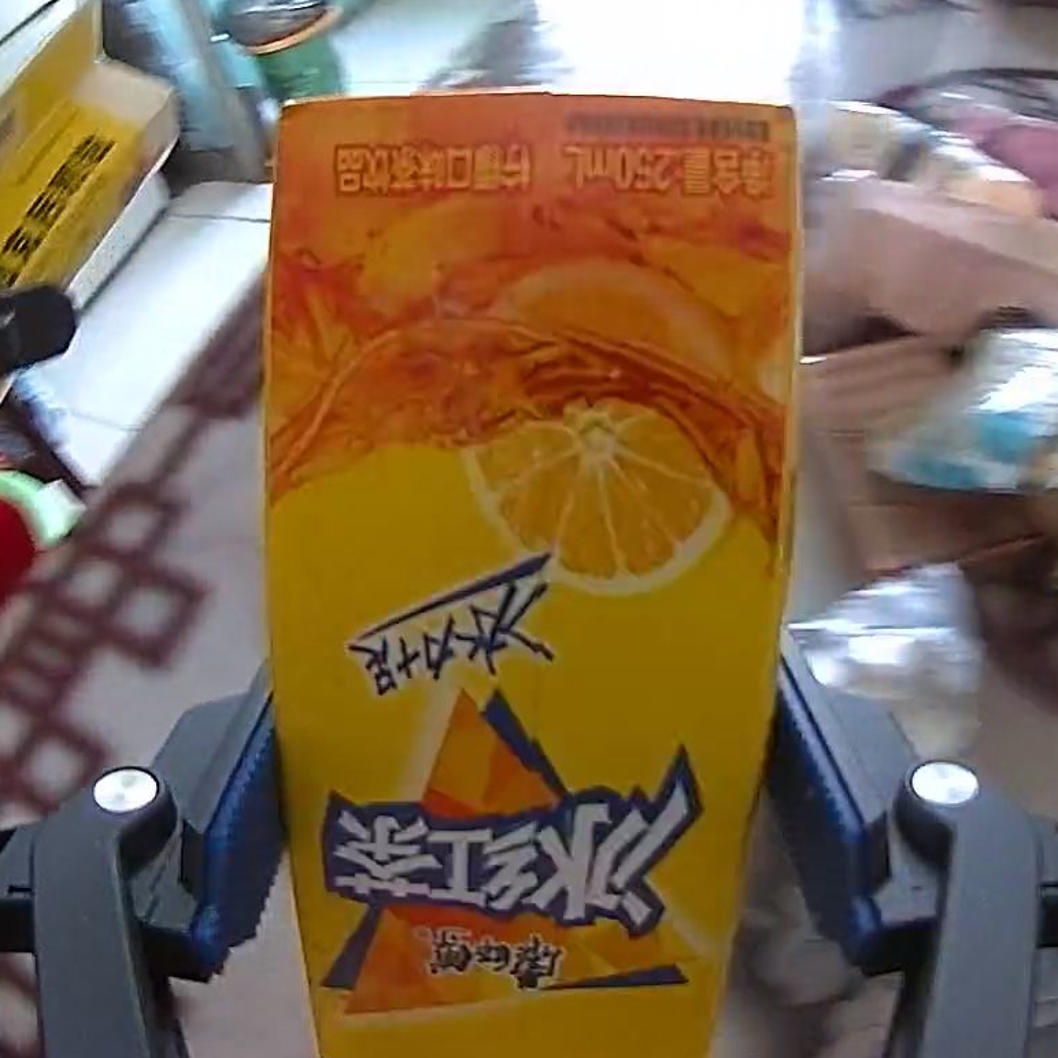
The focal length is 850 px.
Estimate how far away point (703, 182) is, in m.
0.081
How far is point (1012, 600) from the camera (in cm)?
23.5
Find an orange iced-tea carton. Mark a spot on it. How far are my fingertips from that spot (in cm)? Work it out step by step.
Where the fingertips would meet: at (543, 641), depth ≈ 12.9 cm
Orange iced-tea carton: at (526, 548), depth ≈ 8.7 cm
Ahead = object depth - fingertip depth = 8.7 - 12.9 = -4.2 cm
Right of the fingertips ≈ -0.2 cm
Down from the fingertips ≈ -2.2 cm
Total distance = sqrt(ahead^2 + right^2 + down^2) = sqrt((-4.2)^2 + (-0.2)^2 + (-2.2)^2) = 4.7 cm
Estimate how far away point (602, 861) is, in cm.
8.7
